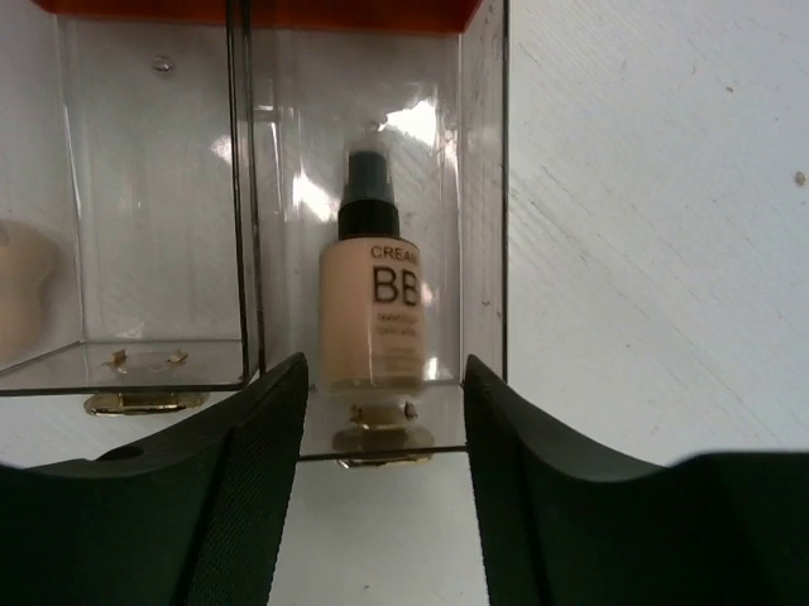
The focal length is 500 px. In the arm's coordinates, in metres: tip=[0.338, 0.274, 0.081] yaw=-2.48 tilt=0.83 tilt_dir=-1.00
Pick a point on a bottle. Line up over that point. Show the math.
Bottle: pixel (383, 289)
Where the gripper would land: (382, 361)
Offset right in the picture ≈ 0.001 m
Offset up in the picture ≈ 0.022 m
Picture right, in the arm's axes = (cos(yaw), sin(yaw)) = (cos(-2.48), sin(-2.48)) = (-0.789, -0.614)
Picture up, in the arm's axes = (-sin(yaw), cos(yaw)) = (0.614, -0.789)
Move = offset right × picture right + offset up × picture up = 0.001 × (-0.789, -0.614) + 0.022 × (0.614, -0.789) = (0.013, -0.018) m
Target = tip + move = (0.338, 0.274) + (0.013, -0.018) = (0.351, 0.256) m
Length of the move = √(0.013² + (-0.018)²) = 0.022 m
Lined up before the move (within 0.02 m)? 0.022 ≥ 0.02, so no
